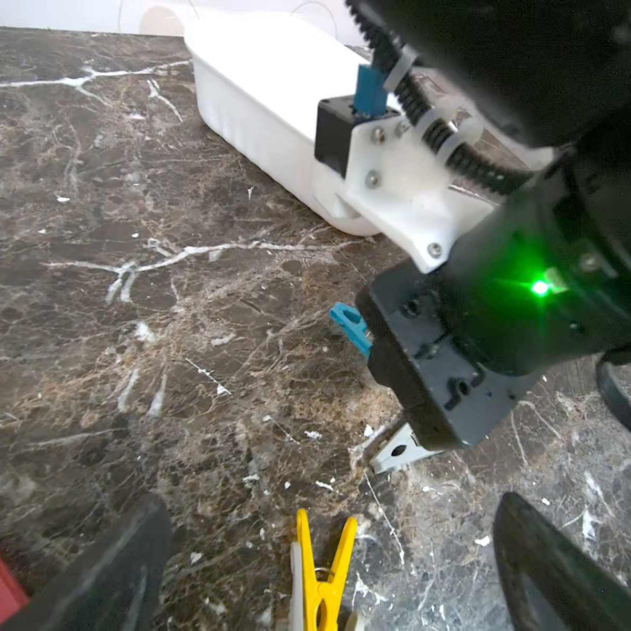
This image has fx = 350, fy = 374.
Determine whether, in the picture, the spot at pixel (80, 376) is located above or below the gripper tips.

Above

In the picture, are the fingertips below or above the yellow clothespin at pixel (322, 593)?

Above

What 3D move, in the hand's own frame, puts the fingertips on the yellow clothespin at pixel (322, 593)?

Left by 0.3 cm, then down by 9.1 cm, then forward by 2.7 cm

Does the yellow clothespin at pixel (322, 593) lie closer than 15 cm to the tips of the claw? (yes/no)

Yes

